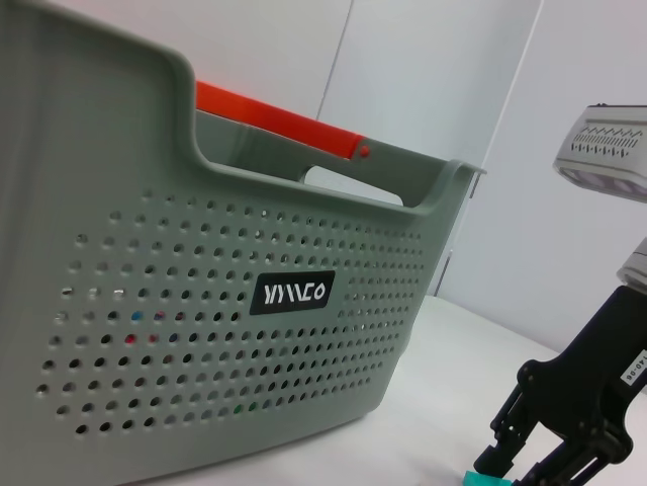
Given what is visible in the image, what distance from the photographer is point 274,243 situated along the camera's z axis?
291 mm

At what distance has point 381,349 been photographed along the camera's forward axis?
40.9 centimetres

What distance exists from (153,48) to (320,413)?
0.24 meters

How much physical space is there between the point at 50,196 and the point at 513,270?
0.79m

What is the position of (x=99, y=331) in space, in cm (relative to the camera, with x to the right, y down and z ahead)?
(-8.6, 3.3, 24.4)

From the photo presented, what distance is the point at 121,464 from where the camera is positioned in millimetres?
277

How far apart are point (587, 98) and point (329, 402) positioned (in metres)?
0.66

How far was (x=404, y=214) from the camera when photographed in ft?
1.16

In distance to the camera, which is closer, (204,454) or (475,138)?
(204,454)

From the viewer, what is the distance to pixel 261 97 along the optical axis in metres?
0.58

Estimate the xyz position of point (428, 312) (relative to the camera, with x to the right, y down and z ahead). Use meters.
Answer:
(0.153, 0.090, 0.850)

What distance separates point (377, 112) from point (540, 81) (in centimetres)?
31.4

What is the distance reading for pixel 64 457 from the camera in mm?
254

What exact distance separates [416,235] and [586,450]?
15.1 centimetres

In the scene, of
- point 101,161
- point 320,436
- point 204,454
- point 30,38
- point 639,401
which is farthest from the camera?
point 639,401

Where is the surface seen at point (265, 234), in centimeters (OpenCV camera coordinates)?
(-2.4, -0.6, 28.4)

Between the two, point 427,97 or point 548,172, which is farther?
point 548,172

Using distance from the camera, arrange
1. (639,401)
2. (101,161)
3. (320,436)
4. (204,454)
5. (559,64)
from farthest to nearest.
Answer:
(559,64) → (639,401) → (320,436) → (204,454) → (101,161)

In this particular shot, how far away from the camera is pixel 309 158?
0.55 meters

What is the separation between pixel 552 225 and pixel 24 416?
0.78 metres

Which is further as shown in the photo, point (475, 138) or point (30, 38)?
point (475, 138)

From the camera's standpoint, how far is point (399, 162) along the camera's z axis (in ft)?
1.61

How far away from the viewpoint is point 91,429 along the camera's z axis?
0.26 m
